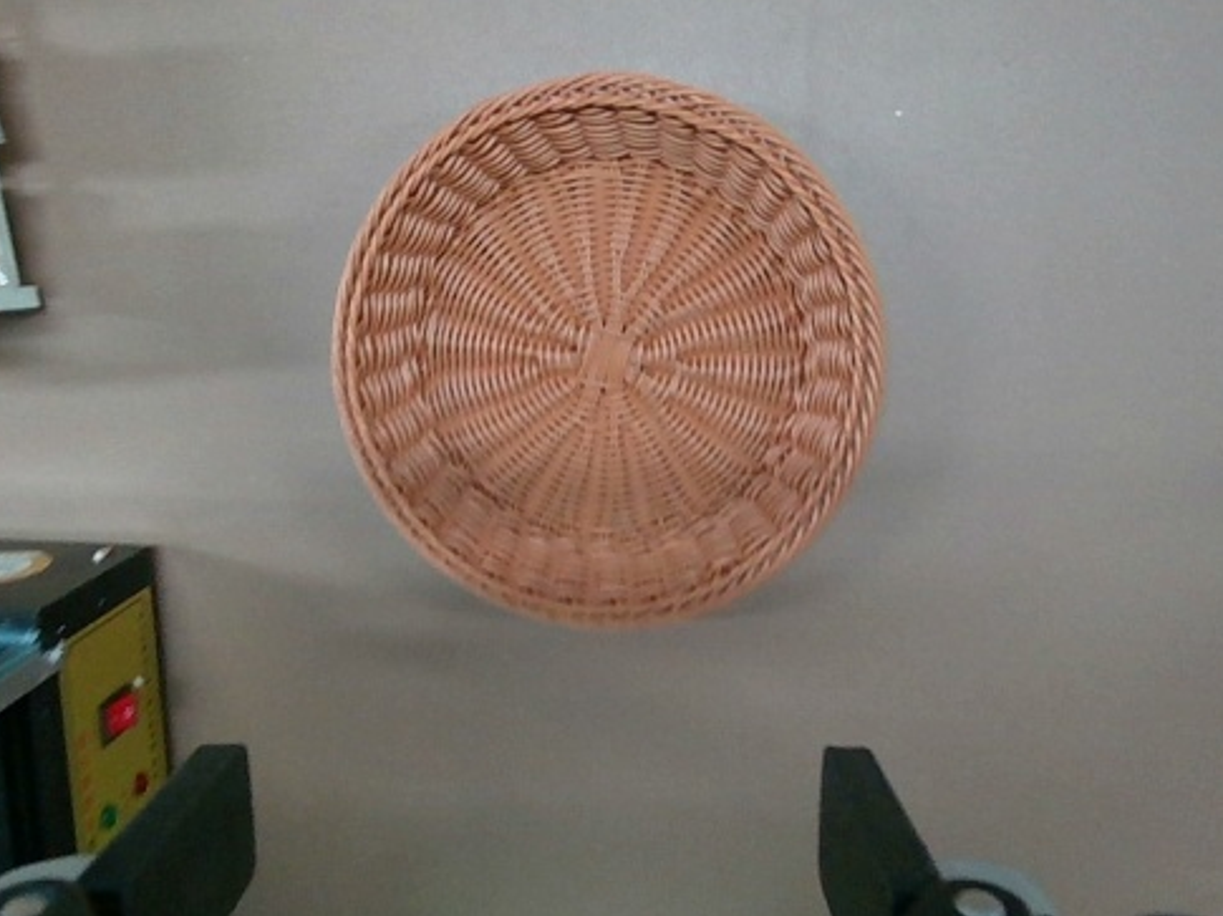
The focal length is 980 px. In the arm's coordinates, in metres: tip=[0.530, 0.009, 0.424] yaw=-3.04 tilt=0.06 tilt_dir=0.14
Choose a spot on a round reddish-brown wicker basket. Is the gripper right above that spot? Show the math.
Round reddish-brown wicker basket: at (614, 346)
Where the gripper would land: (635, 421)
Gap right in the image ≈ -0.012 m
Gap up in the image ≈ 0.042 m
Image right, in the arm's axes = (cos(yaw), sin(yaw)) = (cos(-3.04), sin(-3.04)) = (-0.995, -0.101)
Image up, in the arm's axes = (-sin(yaw), cos(yaw)) = (0.101, -0.995)
Move = gap right × image right + gap up × image up = -0.012 × (-0.995, -0.101) + 0.042 × (0.101, -0.995) = (0.016, -0.041) m
New position = tip + move = (0.530, 0.009) + (0.016, -0.041) = (0.546, -0.032) m
Distance to move = √(0.016² + (-0.041)²) = 0.044 m
Lined up (within 0.02 m)? 0.044 ≥ 0.02, so no
